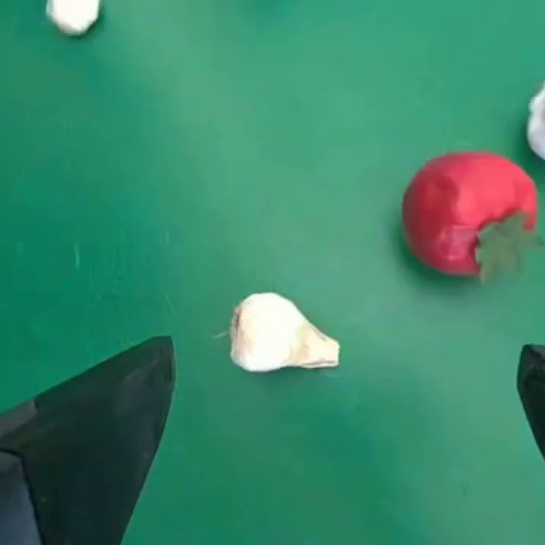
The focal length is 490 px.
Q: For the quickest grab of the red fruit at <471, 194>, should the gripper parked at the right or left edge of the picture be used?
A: Right
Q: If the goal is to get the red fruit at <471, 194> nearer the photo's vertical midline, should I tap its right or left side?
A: Right
